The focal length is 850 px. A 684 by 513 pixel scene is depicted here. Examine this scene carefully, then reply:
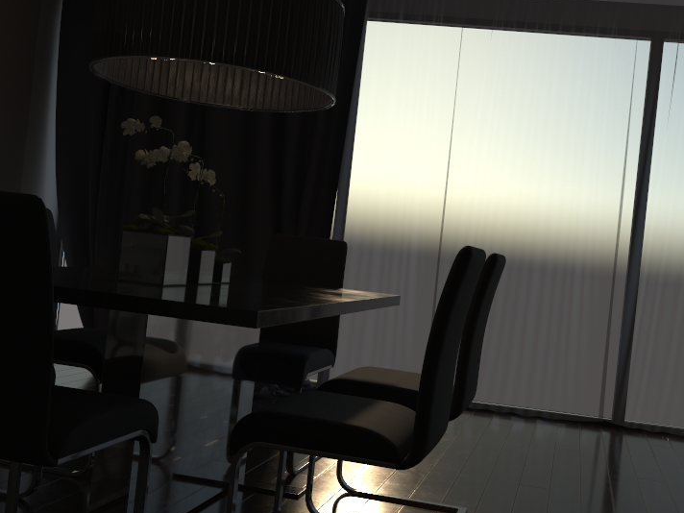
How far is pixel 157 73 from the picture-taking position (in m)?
2.74

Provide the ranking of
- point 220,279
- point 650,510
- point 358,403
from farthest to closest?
1. point 650,510
2. point 220,279
3. point 358,403

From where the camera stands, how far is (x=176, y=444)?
2.66m

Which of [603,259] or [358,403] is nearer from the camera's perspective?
[358,403]

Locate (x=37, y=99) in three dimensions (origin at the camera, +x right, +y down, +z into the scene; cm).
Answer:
(-194, -101, 550)

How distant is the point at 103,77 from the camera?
2.89 m

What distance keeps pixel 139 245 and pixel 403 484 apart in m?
1.58

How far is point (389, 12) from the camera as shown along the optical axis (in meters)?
5.47

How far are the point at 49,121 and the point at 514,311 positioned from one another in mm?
3275

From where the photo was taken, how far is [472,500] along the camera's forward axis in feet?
10.8

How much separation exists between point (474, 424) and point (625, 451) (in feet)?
2.81

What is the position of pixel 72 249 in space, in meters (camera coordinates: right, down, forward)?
(-1.78, -0.05, 5.69)

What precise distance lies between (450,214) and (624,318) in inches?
49.9

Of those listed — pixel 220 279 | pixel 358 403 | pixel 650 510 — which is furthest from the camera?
pixel 650 510

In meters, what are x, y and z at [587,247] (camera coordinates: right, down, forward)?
(1.53, -0.06, 5.18)

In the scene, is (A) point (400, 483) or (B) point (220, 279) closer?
(B) point (220, 279)

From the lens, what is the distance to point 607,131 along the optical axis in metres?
5.17

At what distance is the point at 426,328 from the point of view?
539cm

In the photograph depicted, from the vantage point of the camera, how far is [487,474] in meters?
3.73

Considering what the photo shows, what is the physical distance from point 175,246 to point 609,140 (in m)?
3.50

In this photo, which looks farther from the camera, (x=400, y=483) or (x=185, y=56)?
(x=400, y=483)

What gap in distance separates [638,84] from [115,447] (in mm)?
4047

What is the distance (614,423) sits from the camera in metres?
5.18
